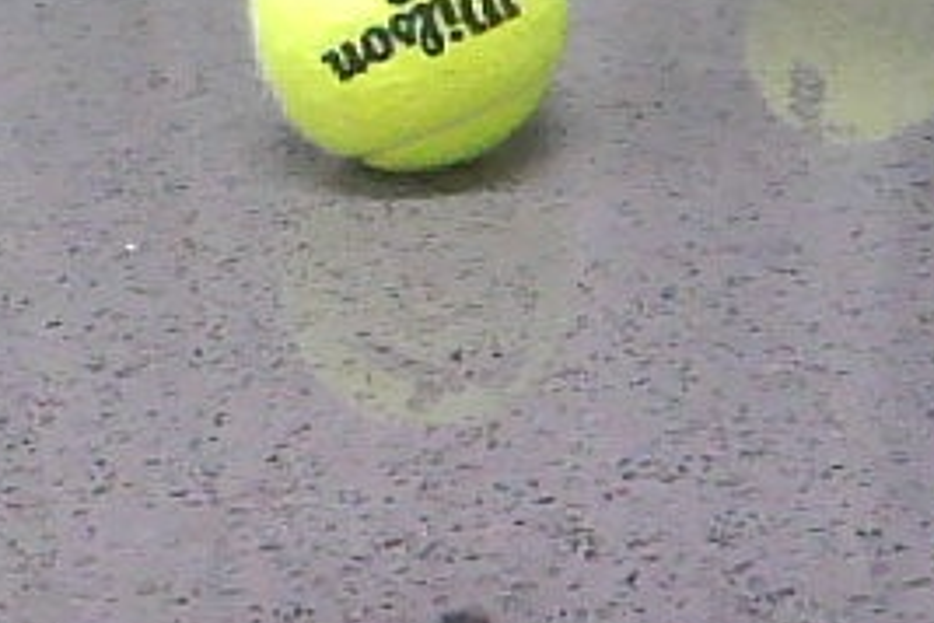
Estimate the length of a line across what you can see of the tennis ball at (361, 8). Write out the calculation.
Physical span ~ 6.6 cm
Edges: (250, 8), (564, 8)
Span in pixels = 564 - 250 = 314 px
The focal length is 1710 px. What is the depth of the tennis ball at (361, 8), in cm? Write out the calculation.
Distance from the camera = focal length * physical span / span in pixels = 1710 * 6.6 / 314 = 35.9 cm
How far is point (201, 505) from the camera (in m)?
0.27
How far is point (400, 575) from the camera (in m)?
0.24
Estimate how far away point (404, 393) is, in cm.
29.1
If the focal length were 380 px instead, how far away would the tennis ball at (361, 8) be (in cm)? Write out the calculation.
Distance from the camera = focal length * physical span / span in pixels = 380 * 6.6 / 314 = 8.0 cm
